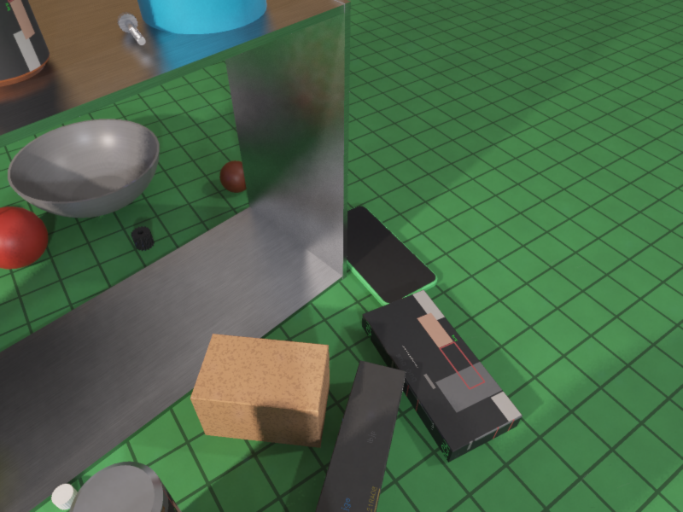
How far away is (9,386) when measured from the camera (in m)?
0.491

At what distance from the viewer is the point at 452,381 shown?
0.477 m

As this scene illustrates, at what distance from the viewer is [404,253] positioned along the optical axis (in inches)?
24.11

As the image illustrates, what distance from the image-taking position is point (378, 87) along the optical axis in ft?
2.972

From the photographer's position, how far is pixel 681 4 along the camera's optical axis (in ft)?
3.860

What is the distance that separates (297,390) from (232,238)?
0.268m

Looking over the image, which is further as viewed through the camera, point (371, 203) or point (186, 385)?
point (371, 203)

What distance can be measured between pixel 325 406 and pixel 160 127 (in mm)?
554

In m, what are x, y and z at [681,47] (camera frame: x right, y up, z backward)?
(0.675, 0.414, -1.022)

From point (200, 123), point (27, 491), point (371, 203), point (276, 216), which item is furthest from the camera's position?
point (200, 123)

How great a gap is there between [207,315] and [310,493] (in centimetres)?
21.6

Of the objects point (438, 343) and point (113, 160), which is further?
point (113, 160)

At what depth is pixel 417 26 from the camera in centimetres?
108.9

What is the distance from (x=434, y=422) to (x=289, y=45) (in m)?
0.350

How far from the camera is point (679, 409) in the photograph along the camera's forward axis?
0.483 meters

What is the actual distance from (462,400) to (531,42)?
0.847m

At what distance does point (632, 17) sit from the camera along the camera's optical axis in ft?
3.689

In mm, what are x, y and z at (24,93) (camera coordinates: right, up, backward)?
(-175, 90, -284)

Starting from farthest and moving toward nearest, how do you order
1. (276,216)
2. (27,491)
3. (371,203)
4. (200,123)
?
(200,123), (371,203), (276,216), (27,491)

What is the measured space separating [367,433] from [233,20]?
328mm

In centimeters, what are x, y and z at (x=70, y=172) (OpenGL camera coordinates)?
(-37.4, 11.5, -71.1)

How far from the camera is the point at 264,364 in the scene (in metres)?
0.437

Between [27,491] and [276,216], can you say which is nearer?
[27,491]
